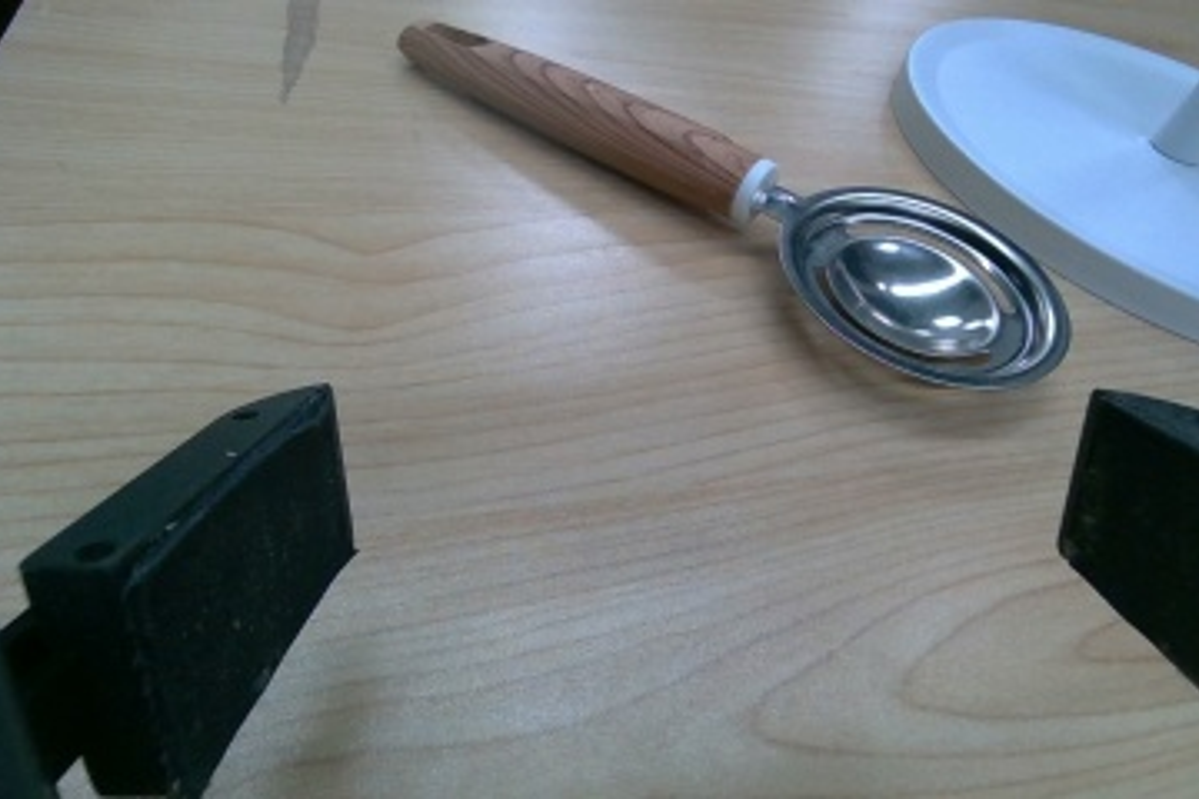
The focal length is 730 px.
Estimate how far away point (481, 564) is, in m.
0.122
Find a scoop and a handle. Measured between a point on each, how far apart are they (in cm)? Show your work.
Scoop: at (917, 281), depth ≈ 17.7 cm
Handle: at (607, 124), depth ≈ 19.3 cm
Difference across the image ≈ 8.8 cm
Depth difference = 19.3 - 17.7 = 1.6 cm
Straight-line distance = √(difference across the image² + depth difference²) = √(8.8² + 1.6²) = 8.9 cm
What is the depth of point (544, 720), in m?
0.107
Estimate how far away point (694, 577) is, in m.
0.127
